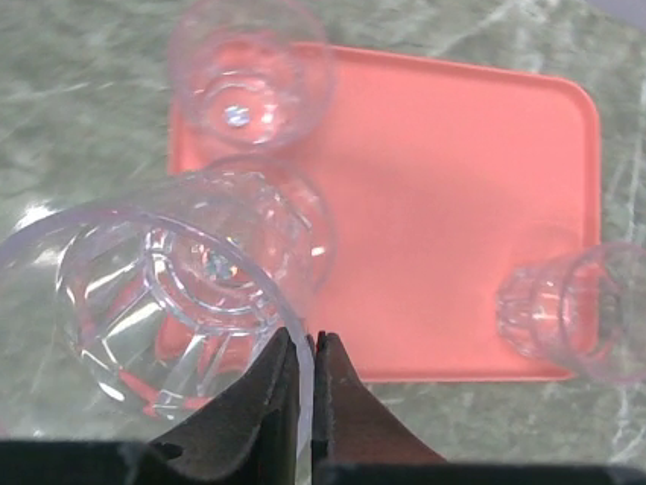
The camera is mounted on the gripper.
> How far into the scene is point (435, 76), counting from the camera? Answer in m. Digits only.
0.424
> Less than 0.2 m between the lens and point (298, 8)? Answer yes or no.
no
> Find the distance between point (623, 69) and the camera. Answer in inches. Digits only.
18.4
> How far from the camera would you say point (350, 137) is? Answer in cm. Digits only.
40.6
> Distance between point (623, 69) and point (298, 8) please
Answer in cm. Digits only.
26.1
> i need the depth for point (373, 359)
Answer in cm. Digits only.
39.5
